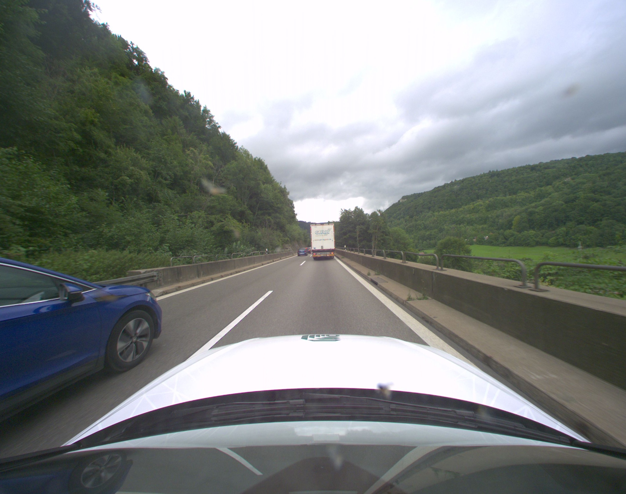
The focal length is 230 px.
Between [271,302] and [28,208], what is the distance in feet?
29.6

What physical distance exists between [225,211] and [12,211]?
3233 centimetres

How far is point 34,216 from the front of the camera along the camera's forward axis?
310 inches

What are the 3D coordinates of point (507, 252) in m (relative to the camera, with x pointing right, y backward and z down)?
(10.21, -12.58, 0.35)

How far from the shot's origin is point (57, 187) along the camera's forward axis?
30.3 ft

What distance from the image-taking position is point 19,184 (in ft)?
25.0

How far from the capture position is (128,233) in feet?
39.5

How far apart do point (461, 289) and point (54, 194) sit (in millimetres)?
13754

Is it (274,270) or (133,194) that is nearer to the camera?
(274,270)

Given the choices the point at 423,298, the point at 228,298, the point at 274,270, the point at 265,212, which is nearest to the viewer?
the point at 423,298

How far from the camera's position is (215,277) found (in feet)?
39.5

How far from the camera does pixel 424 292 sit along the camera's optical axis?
244 inches

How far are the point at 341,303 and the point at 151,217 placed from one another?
17.4m

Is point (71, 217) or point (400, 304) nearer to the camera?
point (400, 304)

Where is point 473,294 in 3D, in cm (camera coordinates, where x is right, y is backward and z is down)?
(281, -423, 87)

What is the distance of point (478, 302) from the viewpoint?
411 cm

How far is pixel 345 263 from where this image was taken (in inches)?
795

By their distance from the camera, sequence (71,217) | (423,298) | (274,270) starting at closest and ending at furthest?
(423,298), (71,217), (274,270)

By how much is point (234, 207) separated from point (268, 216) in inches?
389

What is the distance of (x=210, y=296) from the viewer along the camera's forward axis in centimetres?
750

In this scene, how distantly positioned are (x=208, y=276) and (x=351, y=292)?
8.37 metres

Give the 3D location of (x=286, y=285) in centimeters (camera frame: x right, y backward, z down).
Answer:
(-127, -949, 158)
